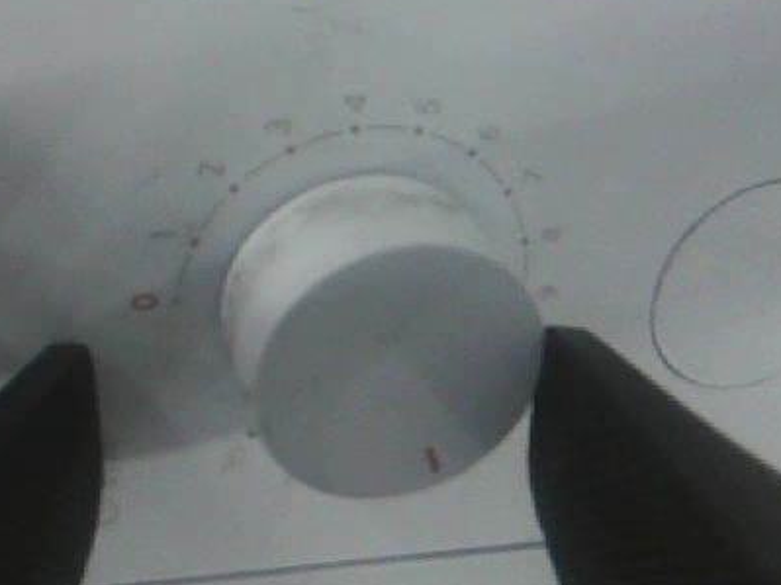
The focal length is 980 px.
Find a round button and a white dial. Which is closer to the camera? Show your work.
Round button: pixel (756, 280), depth ≈ 14.4 cm
White dial: pixel (380, 357), depth ≈ 11.4 cm
Depths: 11.4 < 14.4
Answer: white dial
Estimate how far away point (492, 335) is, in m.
0.116
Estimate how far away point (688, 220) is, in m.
0.137
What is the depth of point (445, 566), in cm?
15.2
